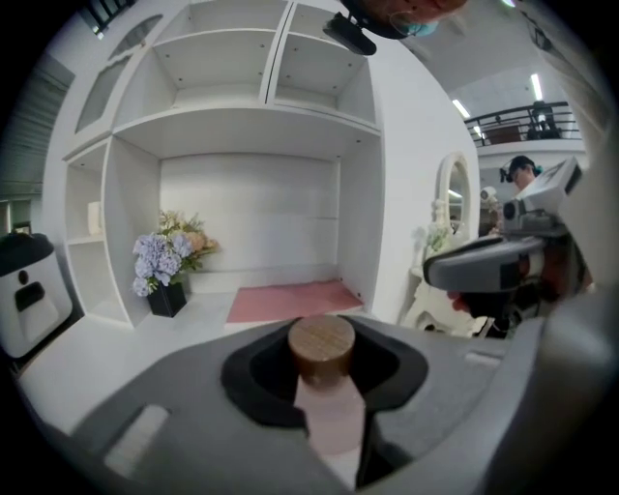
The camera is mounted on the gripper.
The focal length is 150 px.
Okay, the spot at (439, 324) versus the spot at (261, 202): which one's closer to the camera? the spot at (261, 202)
Okay, the spot at (309, 339) versus the spot at (290, 160): which one's closer to the camera? the spot at (309, 339)
Depth estimate for the spot at (257, 238), please. (in cm) 50cm
Please tell me the depth of the spot at (258, 291) as seen from the camera. (in cm) 48cm
Would you say the spot at (331, 176) sits under 90cm away from the camera? yep
If I drew a straight line from the spot at (257, 238) to the spot at (258, 291), how long would it be? (in cm) 19cm
